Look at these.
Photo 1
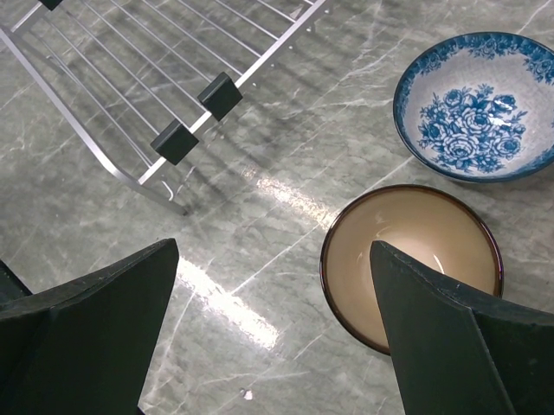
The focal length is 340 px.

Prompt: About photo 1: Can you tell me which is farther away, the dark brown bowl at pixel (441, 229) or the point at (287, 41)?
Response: the point at (287, 41)

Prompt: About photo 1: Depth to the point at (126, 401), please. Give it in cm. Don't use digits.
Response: ten centimetres

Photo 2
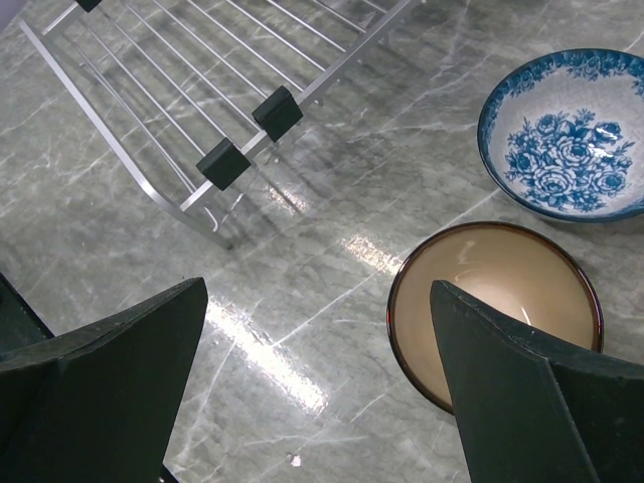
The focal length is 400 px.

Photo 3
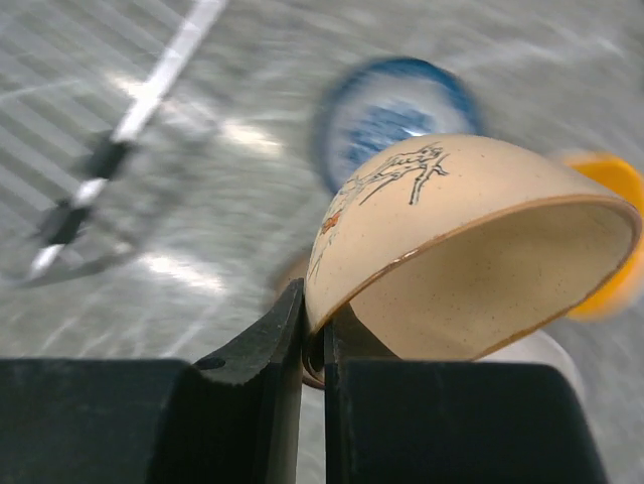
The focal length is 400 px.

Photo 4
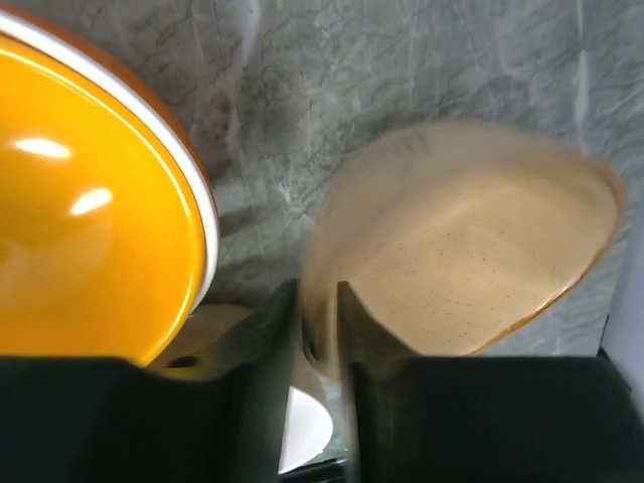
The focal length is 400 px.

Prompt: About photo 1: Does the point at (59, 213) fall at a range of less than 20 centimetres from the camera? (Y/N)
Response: N

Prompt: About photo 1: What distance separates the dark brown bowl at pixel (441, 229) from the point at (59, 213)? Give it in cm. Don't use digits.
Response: forty centimetres

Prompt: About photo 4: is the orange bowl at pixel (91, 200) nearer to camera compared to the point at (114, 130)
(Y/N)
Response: N

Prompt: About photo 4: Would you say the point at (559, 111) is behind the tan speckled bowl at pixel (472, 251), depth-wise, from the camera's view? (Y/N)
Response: N

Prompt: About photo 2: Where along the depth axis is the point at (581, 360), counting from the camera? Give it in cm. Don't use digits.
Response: eight centimetres

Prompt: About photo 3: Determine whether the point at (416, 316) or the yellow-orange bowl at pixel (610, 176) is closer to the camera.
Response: the point at (416, 316)

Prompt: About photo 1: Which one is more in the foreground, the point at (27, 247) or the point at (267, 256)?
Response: the point at (267, 256)

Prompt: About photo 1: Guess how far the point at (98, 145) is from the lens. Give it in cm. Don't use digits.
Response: twenty-eight centimetres

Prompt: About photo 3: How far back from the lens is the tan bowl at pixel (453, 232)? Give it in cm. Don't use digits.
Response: nine centimetres

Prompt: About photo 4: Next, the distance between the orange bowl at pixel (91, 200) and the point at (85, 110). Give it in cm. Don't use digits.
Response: four centimetres

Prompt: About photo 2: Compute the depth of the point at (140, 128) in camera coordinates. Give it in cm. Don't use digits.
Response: forty-two centimetres

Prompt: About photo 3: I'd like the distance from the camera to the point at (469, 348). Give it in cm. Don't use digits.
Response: seventeen centimetres

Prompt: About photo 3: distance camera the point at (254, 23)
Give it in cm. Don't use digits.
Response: thirty-two centimetres

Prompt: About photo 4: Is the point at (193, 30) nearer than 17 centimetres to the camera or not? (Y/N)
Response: Y

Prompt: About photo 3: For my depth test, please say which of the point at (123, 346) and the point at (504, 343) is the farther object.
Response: the point at (123, 346)

